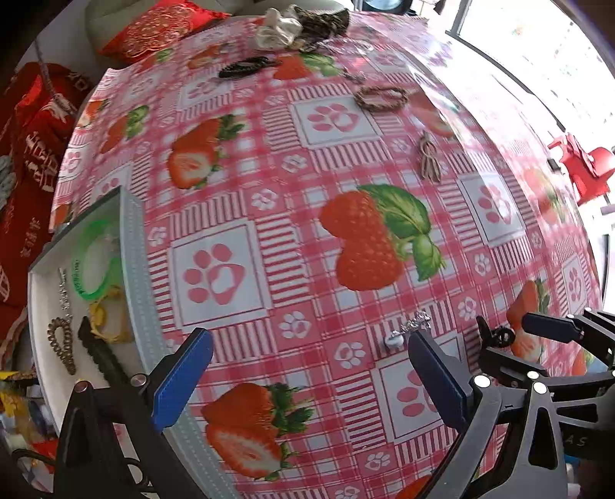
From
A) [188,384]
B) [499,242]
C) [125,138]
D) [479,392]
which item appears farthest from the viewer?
[125,138]

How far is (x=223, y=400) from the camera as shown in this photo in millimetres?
138

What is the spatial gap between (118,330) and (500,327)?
30.5cm

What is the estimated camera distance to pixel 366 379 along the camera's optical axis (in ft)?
0.46

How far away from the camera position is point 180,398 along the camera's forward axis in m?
0.07

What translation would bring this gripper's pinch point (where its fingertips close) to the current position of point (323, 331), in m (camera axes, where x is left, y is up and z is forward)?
(-0.009, -0.010, 0.019)

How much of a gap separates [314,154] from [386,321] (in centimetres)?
14.1

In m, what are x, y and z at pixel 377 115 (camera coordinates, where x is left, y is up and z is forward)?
(-0.067, 0.146, 0.196)

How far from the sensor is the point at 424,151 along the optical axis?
7.18 inches

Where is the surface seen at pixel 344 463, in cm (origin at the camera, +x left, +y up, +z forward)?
(-2.5, -14.7, 12.6)

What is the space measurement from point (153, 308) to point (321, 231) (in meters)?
0.14

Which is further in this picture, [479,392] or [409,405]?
[409,405]

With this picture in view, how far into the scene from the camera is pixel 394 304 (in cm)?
15.3

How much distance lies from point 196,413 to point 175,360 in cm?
10.0

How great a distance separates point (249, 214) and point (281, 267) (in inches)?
1.87

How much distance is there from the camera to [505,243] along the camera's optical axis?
0.16 meters

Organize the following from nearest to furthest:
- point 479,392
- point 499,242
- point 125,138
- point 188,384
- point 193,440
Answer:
point 479,392
point 188,384
point 193,440
point 499,242
point 125,138

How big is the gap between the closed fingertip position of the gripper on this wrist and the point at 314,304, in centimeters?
2.5

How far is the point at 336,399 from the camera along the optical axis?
0.455 ft

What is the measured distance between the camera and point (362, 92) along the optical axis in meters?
0.20

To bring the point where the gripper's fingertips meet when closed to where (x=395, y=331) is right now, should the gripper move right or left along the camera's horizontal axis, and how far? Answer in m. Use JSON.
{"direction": "right", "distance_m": 0.058}

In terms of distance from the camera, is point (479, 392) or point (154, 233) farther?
point (154, 233)

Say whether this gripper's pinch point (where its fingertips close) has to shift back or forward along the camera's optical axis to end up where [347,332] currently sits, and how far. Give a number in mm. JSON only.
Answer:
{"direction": "forward", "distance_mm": 19}

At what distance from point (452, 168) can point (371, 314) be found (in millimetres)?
157

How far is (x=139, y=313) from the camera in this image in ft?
0.42

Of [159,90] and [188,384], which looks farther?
[159,90]

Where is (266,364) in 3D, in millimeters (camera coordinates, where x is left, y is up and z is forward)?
(28, -67, 145)
